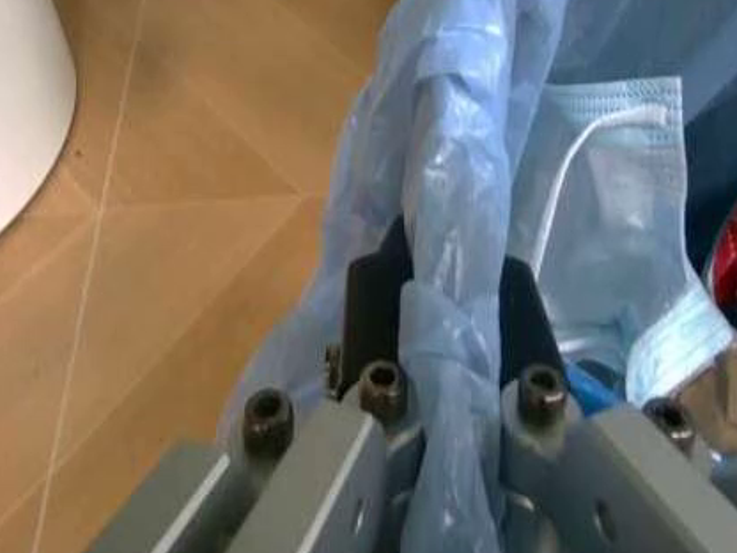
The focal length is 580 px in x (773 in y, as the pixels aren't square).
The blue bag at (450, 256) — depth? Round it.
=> Depth: 10cm.
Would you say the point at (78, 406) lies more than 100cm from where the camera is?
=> no
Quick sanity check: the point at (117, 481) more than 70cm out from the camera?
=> no
